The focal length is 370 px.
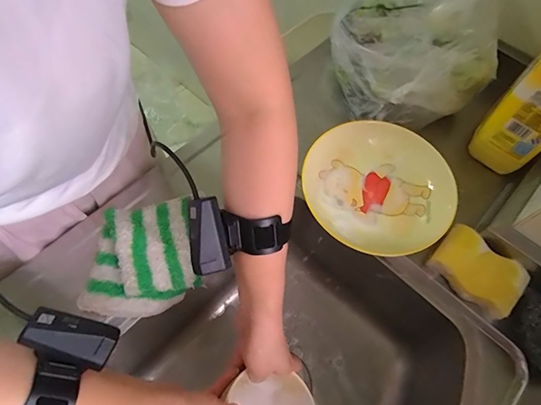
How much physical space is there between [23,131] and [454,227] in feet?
1.55

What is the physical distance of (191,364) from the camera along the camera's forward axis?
59.2cm

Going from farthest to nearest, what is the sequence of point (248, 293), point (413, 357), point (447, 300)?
point (413, 357)
point (447, 300)
point (248, 293)

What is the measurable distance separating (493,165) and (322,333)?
37.1cm

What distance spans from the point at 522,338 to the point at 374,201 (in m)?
0.23

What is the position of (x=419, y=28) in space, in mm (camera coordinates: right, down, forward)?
(208, -243, 520)

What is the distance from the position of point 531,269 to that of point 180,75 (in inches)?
56.95

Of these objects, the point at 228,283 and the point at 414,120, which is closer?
the point at 414,120

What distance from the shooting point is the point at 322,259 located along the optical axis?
639 mm

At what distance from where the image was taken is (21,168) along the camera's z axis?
0.888 feet

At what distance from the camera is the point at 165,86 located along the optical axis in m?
1.55

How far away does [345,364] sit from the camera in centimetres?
59.8

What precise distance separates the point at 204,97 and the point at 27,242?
1.23m

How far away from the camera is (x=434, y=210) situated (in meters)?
0.50

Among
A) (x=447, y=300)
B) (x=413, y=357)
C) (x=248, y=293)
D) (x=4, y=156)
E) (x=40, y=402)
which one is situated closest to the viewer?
(x=4, y=156)

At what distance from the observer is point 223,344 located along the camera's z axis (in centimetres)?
60.3

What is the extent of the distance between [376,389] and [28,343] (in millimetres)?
486

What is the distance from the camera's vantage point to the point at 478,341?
0.45 m

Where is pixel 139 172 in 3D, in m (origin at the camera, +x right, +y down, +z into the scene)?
(-0.194, -0.044, 0.552)

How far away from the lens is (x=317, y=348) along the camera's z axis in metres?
0.61

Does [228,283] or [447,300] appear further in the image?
[228,283]

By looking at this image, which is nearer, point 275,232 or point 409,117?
point 275,232

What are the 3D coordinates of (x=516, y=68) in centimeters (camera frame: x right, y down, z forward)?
(40.2, -22.0, 60.9)
